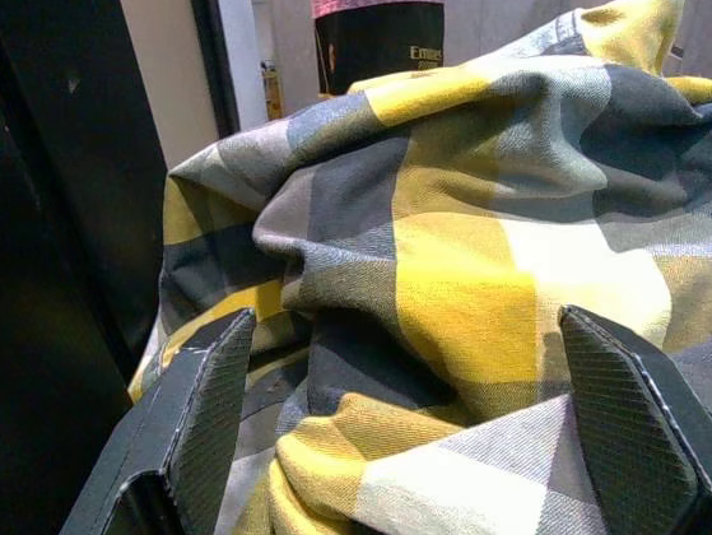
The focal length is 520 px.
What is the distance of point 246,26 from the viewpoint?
3.392ft

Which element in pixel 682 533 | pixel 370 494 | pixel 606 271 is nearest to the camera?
pixel 682 533

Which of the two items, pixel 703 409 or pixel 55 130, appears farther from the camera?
pixel 55 130

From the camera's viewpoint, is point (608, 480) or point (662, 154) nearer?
point (608, 480)

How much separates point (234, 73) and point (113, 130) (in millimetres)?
788

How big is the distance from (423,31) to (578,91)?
1.070 meters

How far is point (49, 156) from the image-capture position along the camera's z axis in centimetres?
22.1

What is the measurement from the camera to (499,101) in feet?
0.483

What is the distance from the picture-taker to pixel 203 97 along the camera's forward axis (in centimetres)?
94.3

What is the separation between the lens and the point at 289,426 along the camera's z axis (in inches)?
5.61

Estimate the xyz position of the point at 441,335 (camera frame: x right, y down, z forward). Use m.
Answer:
(0.019, 0.016, 0.121)

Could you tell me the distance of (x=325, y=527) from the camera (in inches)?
4.33

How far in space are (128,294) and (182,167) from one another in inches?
3.22

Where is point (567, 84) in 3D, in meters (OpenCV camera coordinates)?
(0.057, -0.049, 0.142)

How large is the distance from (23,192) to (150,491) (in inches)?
7.14

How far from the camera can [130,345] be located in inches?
11.03

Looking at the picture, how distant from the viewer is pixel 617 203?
0.509 feet

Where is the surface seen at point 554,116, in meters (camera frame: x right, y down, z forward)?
(0.054, -0.041, 0.144)

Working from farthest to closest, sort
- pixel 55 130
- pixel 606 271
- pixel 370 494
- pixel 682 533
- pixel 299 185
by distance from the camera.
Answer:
pixel 55 130 → pixel 299 185 → pixel 606 271 → pixel 370 494 → pixel 682 533

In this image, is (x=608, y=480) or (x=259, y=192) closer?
(x=608, y=480)

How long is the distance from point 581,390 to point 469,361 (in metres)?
0.026

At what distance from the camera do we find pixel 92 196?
0.250m

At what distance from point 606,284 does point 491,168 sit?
47 millimetres
